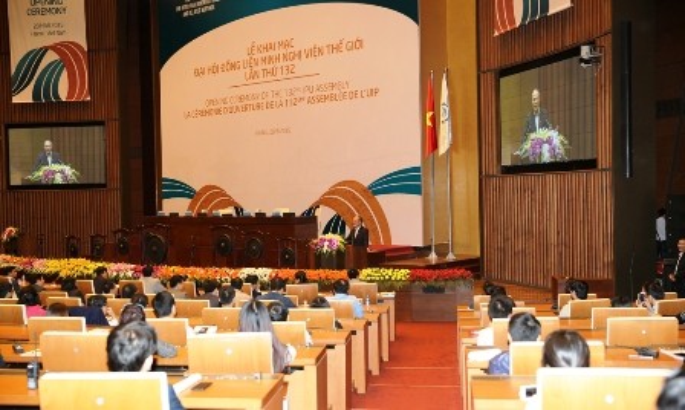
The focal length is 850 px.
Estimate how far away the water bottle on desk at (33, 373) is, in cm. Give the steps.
Edge pixels: (33, 361), (32, 389)
Real span: about 13.3 cm
Apparent span = sqrt((33 - 32)^2 + (389 - 361)^2) = 28 px
Distance from the camera = focal length * real span / apparent span = 850 * 13.3 / 28 = 403.8 cm
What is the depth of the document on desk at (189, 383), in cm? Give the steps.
Edge pixels: (174, 390), (202, 375)
Real span: about 14.7 cm
Apparent span = sqrt((202 - 174)^2 + (390 - 375)^2) = 32 px
Distance from the camera = focal length * real span / apparent span = 850 * 14.7 / 32 = 390.5 cm
